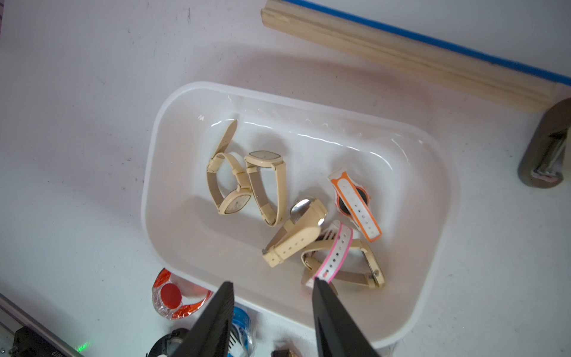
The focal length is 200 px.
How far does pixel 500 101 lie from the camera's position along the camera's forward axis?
0.151 metres

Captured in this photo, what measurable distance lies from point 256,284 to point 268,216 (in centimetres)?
6.3

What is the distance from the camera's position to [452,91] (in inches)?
7.22

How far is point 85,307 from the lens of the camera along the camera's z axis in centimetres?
30.6

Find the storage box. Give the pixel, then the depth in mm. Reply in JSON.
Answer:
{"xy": [148, 197], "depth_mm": 206}

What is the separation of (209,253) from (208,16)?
0.250m

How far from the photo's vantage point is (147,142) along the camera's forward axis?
10.25 inches

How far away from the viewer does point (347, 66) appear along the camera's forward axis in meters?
0.200

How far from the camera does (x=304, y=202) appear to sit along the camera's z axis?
0.704ft

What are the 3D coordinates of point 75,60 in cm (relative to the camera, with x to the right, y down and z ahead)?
(-27.8, -15.1, 27.5)

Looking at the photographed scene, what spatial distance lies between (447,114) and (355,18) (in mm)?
117

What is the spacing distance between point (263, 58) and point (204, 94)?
0.080 metres

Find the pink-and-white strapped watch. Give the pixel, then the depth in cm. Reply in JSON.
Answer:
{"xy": [335, 253], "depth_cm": 17.0}

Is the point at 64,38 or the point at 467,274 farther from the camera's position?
the point at 64,38

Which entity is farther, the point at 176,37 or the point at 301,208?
the point at 176,37

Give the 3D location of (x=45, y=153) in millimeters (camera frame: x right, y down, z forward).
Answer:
(-346, -35, 298)

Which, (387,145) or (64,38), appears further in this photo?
(64,38)

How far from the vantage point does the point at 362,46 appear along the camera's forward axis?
0.165 meters

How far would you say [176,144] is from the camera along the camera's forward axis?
22.1 centimetres
